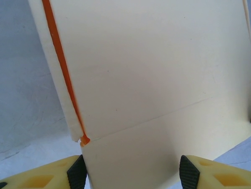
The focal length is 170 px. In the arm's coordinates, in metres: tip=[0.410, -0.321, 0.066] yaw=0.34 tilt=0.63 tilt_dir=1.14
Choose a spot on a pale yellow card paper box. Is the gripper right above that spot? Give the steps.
Pale yellow card paper box: pixel (159, 84)
Where the gripper would land: (133, 164)
Error right in the image ≈ 0.015 m
Error up in the image ≈ 0.046 m
Image right, in the arm's axes = (cos(yaw), sin(yaw)) = (cos(0.34), sin(0.34)) = (0.943, 0.333)
Image up, in the arm's axes = (-sin(yaw), cos(yaw)) = (-0.333, 0.943)
Move = error right × image right + error up × image up = 0.015 × (0.943, 0.333) + 0.046 × (-0.333, 0.943) = (-0.001, 0.048) m
New position = tip + move = (0.410, -0.321) + (-0.001, 0.048) = (0.409, -0.273) m
Length of the move = √((-0.001)² + 0.048²) = 0.048 m
Lined up (within 0.02 m)? 0.048 ≥ 0.02, so no
